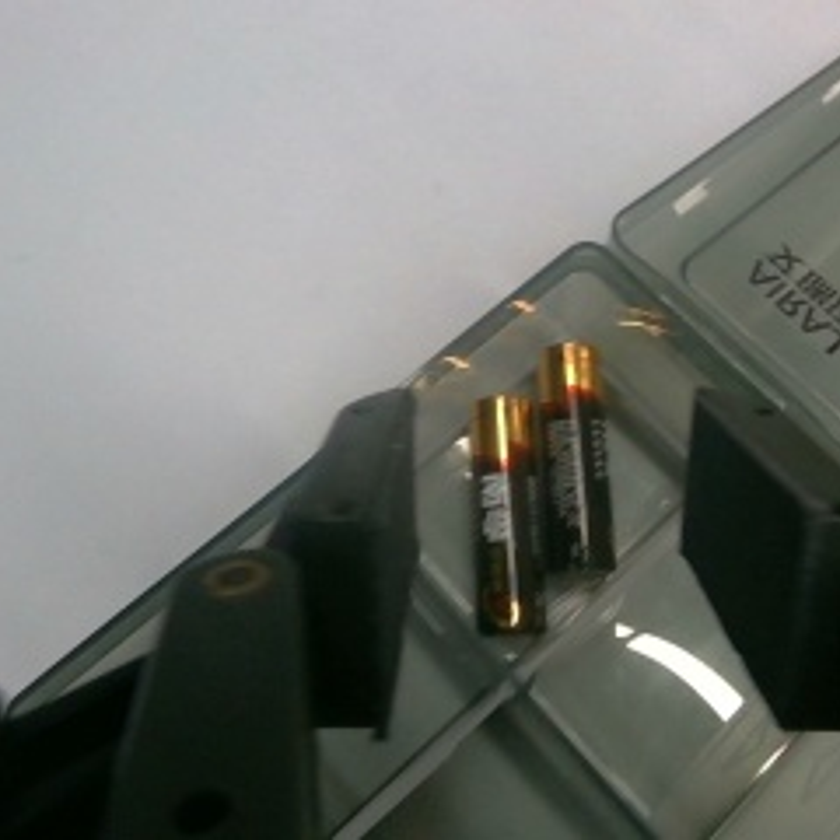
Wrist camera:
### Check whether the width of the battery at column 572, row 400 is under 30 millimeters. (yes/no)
Yes.

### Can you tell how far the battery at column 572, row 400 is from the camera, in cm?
16.2

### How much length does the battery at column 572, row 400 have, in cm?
4.8

